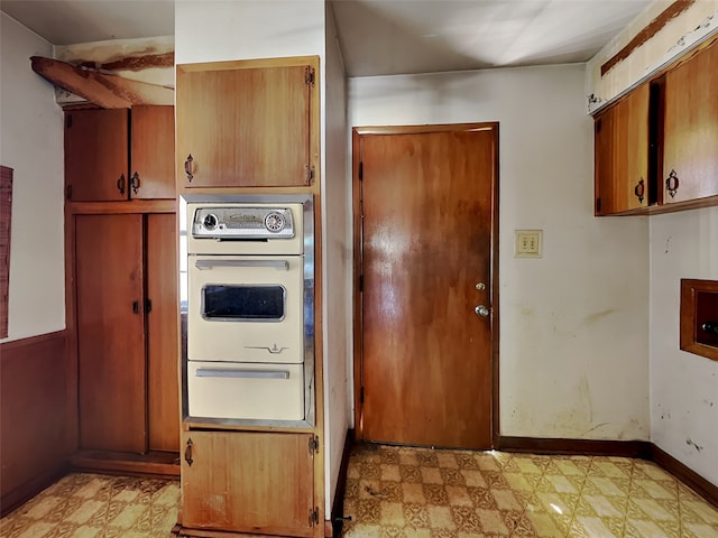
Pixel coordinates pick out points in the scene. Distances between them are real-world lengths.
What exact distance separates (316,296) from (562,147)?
6.13 ft

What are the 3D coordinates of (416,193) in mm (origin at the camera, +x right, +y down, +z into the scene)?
(387, -508, 2135)

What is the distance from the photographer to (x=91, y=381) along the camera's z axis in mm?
1940

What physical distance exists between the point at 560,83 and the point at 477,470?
248 centimetres

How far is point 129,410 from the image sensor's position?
1925 mm

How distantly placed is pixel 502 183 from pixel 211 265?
1.81 m

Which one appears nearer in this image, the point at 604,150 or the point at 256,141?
the point at 256,141

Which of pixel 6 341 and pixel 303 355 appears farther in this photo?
pixel 6 341

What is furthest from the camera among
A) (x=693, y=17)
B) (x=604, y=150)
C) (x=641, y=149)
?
(x=604, y=150)

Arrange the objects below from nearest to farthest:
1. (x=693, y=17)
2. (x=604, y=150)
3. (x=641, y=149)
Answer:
(x=693, y=17), (x=641, y=149), (x=604, y=150)

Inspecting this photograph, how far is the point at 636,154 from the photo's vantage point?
1.68m

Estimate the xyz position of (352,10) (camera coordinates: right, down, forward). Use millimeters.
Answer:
(-31, -1279, 1575)

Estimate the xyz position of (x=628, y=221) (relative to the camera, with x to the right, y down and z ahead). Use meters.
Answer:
(1.70, -0.30, 2.01)

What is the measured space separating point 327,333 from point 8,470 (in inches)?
71.9

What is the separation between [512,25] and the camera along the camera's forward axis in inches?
65.5

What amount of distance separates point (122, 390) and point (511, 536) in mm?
2231

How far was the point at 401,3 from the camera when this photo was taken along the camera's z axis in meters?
1.54

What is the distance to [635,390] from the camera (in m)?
2.03

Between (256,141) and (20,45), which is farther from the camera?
(20,45)

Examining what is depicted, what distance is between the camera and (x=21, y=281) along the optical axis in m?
1.73

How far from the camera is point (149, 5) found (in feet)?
5.19

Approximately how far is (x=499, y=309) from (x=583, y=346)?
583 millimetres

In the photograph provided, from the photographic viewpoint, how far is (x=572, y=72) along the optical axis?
6.68ft
